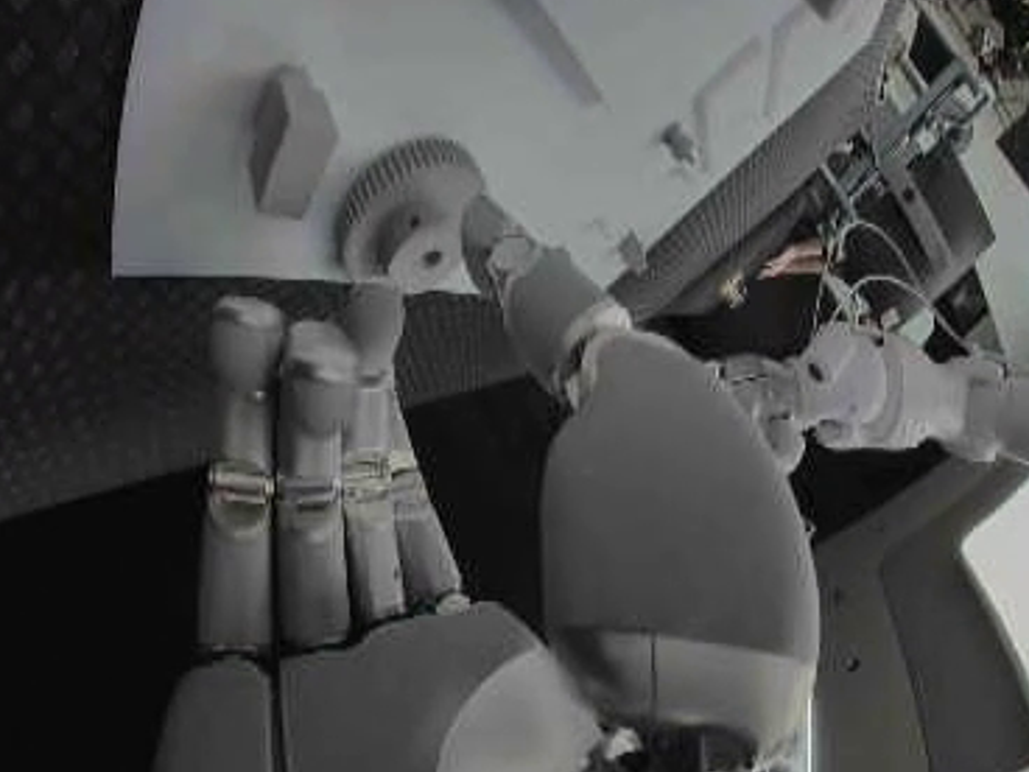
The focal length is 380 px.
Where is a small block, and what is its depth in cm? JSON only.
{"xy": [289, 138], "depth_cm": 6.5}
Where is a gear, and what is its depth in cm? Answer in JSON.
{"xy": [406, 211], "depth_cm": 12.0}
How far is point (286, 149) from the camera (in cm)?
6.6
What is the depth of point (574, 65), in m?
0.119
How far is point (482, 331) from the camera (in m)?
0.307
